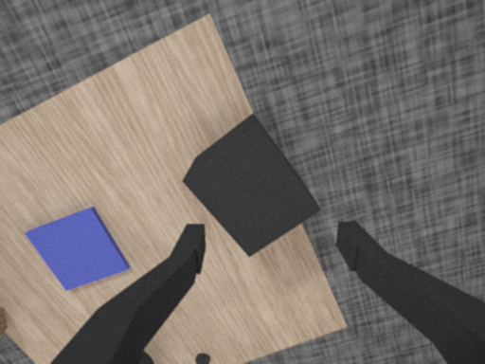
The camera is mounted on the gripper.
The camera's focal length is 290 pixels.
> need to line the fingers up with the tile at x=79, y=248, which way, left or right?
A) right B) left
B
> how much do i slide the jaws over and up or down so they're lined up on point x=53, y=346
A) right: 27.8 centimetres, down: 27.9 centimetres B) left: 27.8 centimetres, down: 27.9 centimetres C) right: 27.8 centimetres, up: 27.9 centimetres D) left: 27.8 centimetres, up: 27.9 centimetres
B
> Find: distance between gripper tips and the box at x=250, y=187.
A) 10.4 centimetres B) 46.5 centimetres C) 22.0 centimetres
A
> left shift needed to align gripper with point x=17, y=177?
A) No B) Yes
B
> Distance and direction, both horizontal and vertical, from the gripper's aim to point x=205, y=163?
A) left: 4.4 centimetres, up: 0.8 centimetres B) right: 4.4 centimetres, up: 0.8 centimetres
A
> Going 30 centimetres along the direction the fingers point: short of point x=53, y=346 still?
A) Yes B) No
B
